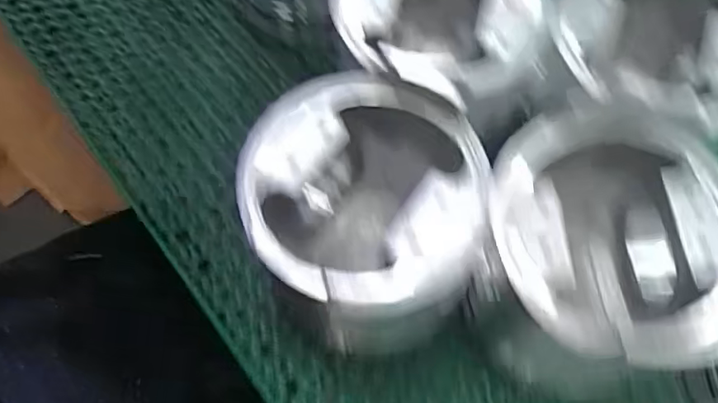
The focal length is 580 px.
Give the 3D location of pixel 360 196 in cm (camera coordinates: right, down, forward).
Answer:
(0.1, -0.2, 28.7)

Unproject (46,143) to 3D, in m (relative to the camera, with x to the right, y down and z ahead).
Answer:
(-0.544, -0.101, 1.017)

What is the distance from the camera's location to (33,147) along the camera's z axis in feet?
3.330

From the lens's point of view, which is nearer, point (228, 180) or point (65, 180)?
point (228, 180)

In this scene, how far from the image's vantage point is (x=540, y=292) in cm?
20.6

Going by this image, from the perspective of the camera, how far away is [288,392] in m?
0.290

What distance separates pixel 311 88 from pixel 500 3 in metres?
0.100

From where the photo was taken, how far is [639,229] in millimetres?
251

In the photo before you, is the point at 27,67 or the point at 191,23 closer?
the point at 191,23

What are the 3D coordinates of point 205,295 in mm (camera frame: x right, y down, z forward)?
(-83, 51, 314)

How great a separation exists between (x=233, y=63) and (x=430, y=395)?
0.791 ft

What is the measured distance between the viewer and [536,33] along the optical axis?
258 millimetres

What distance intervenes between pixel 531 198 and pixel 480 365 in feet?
0.350

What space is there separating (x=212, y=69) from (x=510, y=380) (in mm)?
262

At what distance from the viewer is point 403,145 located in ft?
0.926

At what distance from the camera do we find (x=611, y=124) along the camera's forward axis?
0.750ft

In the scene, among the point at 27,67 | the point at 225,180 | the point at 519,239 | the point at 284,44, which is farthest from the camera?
the point at 27,67

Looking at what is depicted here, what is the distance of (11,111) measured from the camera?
3.239 feet

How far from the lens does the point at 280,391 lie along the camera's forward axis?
29.0 cm

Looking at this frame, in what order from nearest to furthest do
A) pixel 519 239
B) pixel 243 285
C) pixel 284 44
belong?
pixel 519 239
pixel 243 285
pixel 284 44

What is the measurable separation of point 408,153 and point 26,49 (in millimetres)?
275

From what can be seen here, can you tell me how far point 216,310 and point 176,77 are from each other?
0.159m

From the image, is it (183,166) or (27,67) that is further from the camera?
(27,67)
